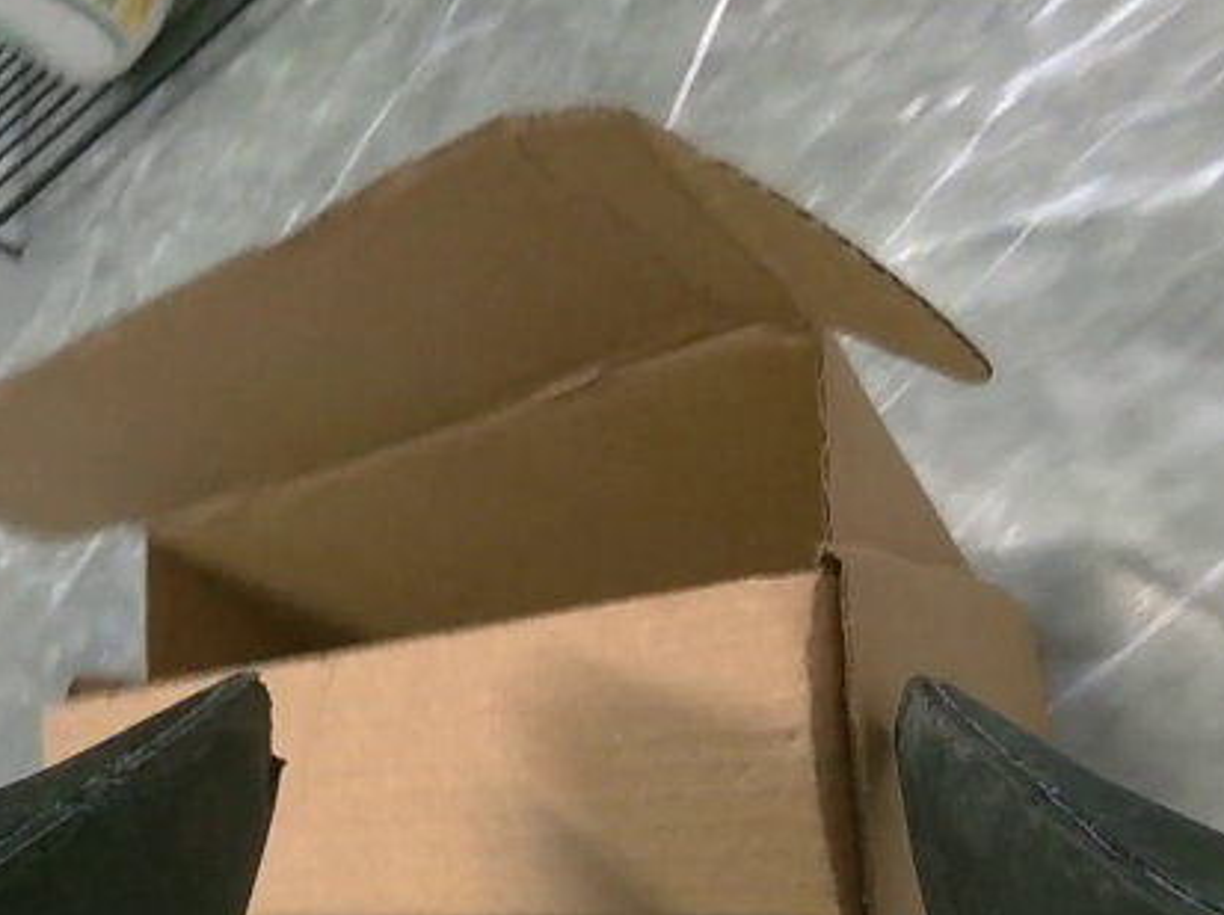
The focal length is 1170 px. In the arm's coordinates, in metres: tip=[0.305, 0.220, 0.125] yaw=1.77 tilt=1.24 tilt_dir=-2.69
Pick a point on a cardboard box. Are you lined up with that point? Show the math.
Cardboard box: at (520, 457)
Spot straight below the gripper: (638, 717)
Offset right in the image ≈ -0.045 m
Offset up in the image ≈ 0.055 m
Image right, in the arm's axes = (cos(yaw), sin(yaw)) = (cos(1.77), sin(1.77)) = (-0.198, 0.980)
Image up, in the arm's axes = (-sin(yaw), cos(yaw)) = (-0.980, -0.198)
Move = offset right * image right + offset up * image up = -0.045 * (-0.198, 0.980) + 0.055 * (-0.980, -0.198) = (-0.045, -0.055) m
New position = tip + move = (0.305, 0.220) + (-0.045, -0.055) = (0.260, 0.165) m
Length of the move = sqrt((-0.045)^2 + (-0.055)^2) = 0.071 m
Lined up (within 0.02 m)? 0.071 >= 0.02, so no
